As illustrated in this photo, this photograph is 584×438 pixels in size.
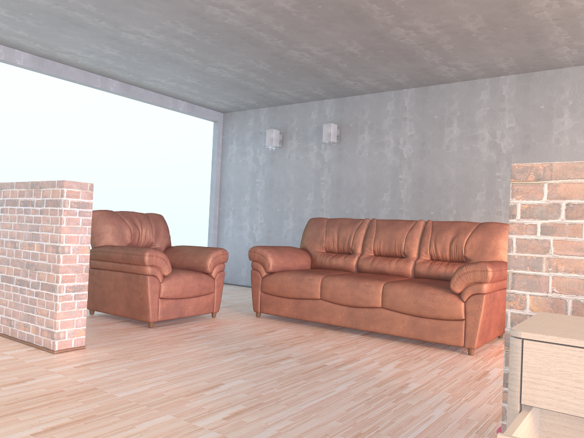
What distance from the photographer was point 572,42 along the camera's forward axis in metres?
4.18

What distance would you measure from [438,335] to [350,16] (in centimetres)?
247

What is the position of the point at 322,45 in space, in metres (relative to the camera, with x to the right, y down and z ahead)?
(0.27, -1.55, 4.50)

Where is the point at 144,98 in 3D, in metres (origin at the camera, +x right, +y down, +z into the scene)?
(-1.83, -1.48, 6.24)

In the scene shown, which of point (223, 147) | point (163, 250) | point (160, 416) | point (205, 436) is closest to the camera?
point (205, 436)

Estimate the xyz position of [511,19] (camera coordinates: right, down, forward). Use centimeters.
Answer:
(164, -150, 379)

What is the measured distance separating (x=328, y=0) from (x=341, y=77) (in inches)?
70.8

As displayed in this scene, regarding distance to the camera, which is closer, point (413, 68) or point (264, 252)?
point (264, 252)

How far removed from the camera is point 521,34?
13.3 ft

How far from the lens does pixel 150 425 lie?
2050 mm

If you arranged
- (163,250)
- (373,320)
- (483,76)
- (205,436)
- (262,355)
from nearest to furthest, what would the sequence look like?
(205,436)
(262,355)
(373,320)
(163,250)
(483,76)

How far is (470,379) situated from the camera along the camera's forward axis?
115 inches

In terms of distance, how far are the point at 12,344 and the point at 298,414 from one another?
2080mm

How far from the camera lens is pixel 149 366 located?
2.88 meters

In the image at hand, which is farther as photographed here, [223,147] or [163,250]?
[223,147]

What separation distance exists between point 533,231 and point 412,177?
13.7 ft

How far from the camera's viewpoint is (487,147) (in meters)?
5.18

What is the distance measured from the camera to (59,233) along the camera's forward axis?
3.09 m

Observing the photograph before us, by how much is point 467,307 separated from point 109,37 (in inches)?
149

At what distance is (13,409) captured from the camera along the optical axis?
7.05 feet

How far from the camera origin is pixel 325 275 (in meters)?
4.32

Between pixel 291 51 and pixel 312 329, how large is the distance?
8.30ft

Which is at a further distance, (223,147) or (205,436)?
(223,147)
